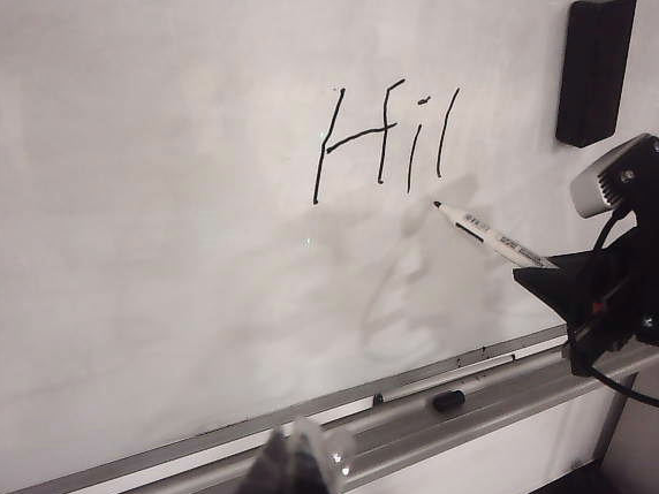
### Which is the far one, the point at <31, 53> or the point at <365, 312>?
The point at <365, 312>

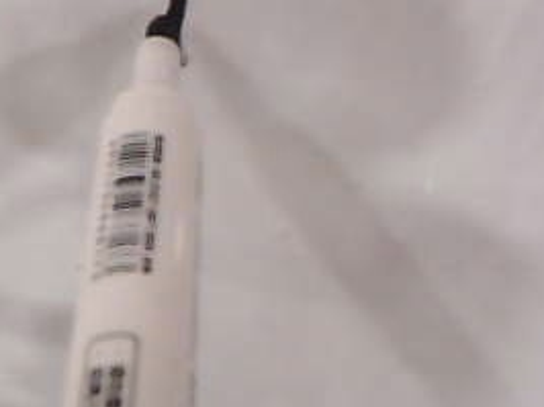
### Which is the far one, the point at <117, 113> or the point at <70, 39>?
The point at <70, 39>

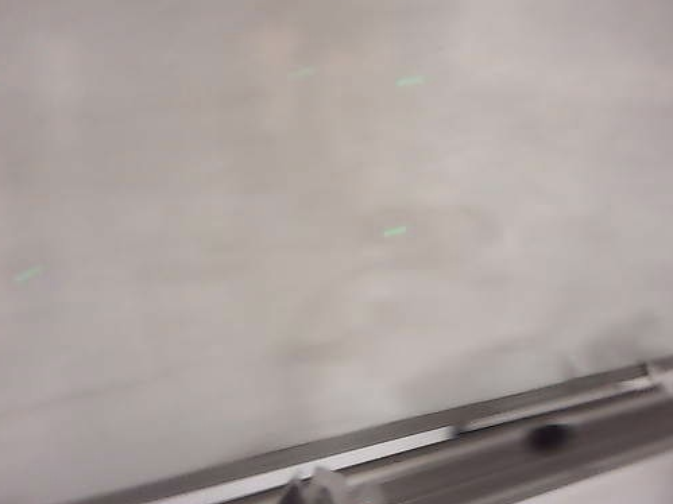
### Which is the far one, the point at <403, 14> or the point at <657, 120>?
The point at <657, 120>

